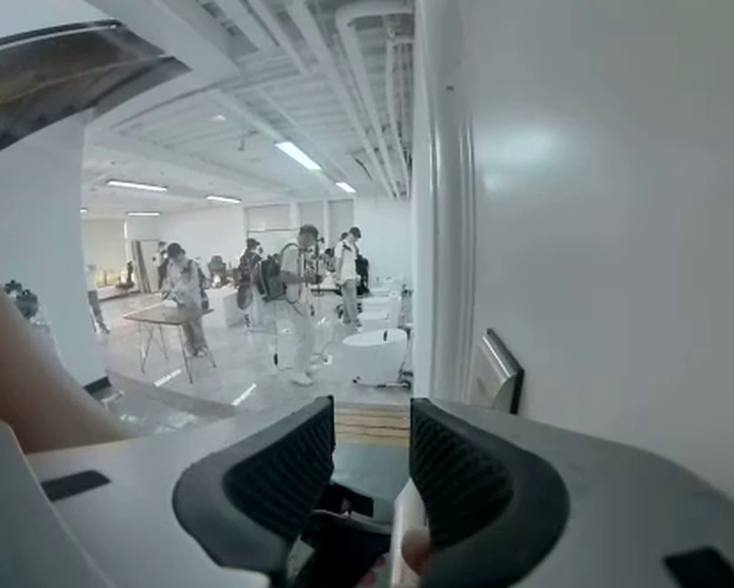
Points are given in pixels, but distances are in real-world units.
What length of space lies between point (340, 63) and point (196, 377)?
3227mm

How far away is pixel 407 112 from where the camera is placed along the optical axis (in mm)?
2011

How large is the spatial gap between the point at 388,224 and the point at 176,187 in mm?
3381

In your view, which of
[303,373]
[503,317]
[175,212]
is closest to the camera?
[503,317]

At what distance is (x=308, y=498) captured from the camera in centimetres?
8.7

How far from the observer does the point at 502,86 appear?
13.5cm

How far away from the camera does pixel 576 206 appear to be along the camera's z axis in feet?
0.275

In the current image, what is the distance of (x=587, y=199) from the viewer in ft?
0.250

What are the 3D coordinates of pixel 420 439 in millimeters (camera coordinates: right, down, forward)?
(21, 58, 100)

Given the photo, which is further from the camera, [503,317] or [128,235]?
[128,235]

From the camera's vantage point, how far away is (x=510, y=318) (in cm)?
16.2

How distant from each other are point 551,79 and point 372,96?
6.536 ft

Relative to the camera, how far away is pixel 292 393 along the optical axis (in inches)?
100.70

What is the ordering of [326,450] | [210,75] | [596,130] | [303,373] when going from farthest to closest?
1. [303,373]
2. [210,75]
3. [326,450]
4. [596,130]

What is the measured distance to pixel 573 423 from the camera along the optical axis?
8.6 cm

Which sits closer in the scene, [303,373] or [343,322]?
[303,373]

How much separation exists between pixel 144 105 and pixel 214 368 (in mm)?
2750

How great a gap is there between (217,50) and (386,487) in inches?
101.61

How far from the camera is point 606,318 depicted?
7.1cm

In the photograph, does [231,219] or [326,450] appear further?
[231,219]

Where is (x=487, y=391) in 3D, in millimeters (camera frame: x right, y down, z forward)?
(86, 71, 180)

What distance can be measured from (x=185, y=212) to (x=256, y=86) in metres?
3.026

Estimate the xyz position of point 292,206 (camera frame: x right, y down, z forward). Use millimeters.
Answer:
(-1157, -1330, 3914)
